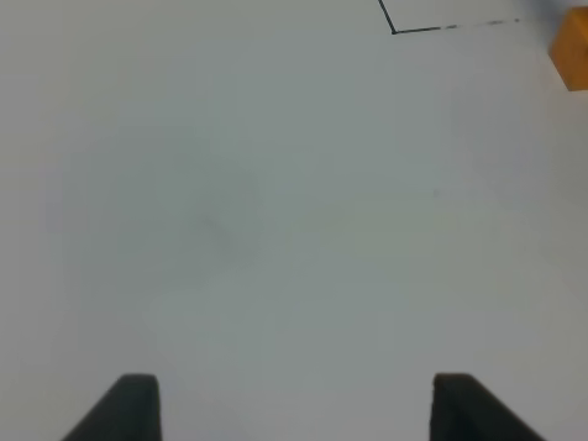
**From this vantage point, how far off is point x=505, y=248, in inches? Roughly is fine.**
I'd estimate 17 inches.

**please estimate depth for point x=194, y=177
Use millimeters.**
Depth: 456 millimeters.

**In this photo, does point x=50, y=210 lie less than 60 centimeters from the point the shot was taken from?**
Yep

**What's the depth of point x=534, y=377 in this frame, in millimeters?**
Around 389 millimeters.

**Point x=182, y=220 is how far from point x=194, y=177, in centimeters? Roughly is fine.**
They're about 3 centimeters apart.

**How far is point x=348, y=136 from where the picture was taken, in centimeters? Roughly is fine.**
I'd say 49 centimeters.

